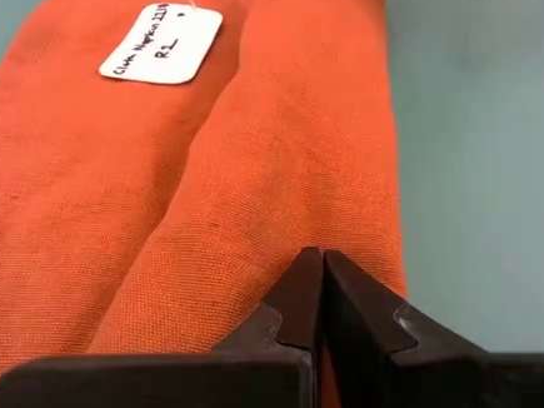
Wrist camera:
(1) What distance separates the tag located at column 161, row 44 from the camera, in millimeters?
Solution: 160 millimeters
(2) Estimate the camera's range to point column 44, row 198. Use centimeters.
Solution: 13.0 centimeters
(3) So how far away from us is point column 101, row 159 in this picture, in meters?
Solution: 0.137 meters
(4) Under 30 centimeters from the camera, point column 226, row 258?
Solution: Yes
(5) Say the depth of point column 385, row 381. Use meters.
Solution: 0.060 meters
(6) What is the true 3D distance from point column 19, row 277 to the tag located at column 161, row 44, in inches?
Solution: 3.9 inches
